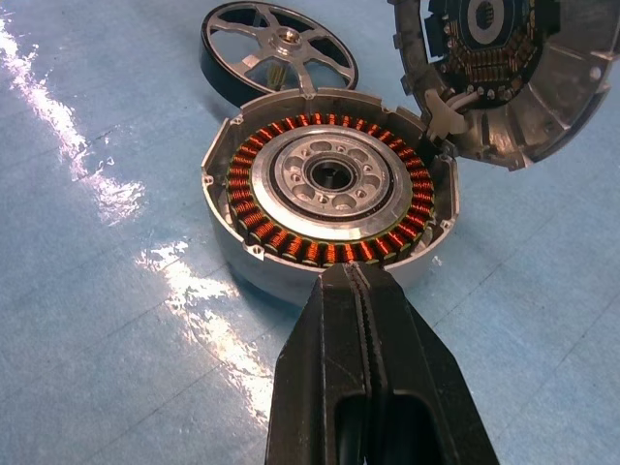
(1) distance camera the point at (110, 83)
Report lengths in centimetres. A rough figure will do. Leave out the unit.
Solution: 22
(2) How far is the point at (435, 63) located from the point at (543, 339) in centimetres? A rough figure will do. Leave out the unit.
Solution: 11
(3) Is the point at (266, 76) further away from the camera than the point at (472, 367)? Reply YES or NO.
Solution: YES
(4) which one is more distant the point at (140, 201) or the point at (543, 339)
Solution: point at (140, 201)
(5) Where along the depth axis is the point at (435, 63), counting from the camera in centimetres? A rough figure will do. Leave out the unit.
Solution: 14
